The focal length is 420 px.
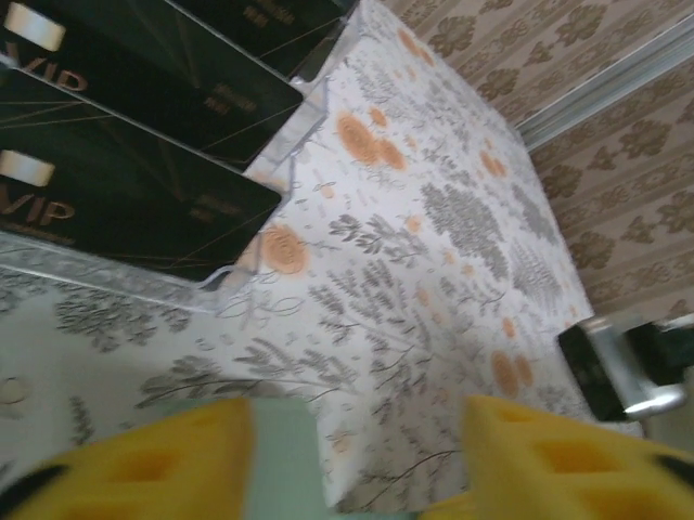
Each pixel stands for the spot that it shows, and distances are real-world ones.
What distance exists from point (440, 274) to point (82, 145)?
261 millimetres

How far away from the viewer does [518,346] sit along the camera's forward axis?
38.2cm

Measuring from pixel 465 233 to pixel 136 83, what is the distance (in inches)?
12.63

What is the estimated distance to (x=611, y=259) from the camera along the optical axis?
664mm

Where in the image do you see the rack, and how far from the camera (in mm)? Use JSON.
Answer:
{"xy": [98, 284], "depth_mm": 148}

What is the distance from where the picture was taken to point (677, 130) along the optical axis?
638 millimetres

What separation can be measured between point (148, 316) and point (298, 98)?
9.7cm

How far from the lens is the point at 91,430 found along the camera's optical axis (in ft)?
0.424

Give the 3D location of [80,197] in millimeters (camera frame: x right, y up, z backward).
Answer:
(-85, 20, -131)

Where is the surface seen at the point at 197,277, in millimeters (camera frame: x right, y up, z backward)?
(-61, -7, -168)

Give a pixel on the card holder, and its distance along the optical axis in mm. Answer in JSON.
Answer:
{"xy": [284, 455], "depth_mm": 144}

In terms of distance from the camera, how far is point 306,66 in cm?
16.3

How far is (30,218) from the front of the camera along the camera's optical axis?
130 mm

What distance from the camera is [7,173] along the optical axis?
11.9 cm

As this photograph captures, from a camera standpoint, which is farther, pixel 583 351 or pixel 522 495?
pixel 583 351

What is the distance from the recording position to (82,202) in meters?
0.132

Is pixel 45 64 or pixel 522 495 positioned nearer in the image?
pixel 522 495

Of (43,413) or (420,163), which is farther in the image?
(420,163)

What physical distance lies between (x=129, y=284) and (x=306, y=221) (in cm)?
10.8
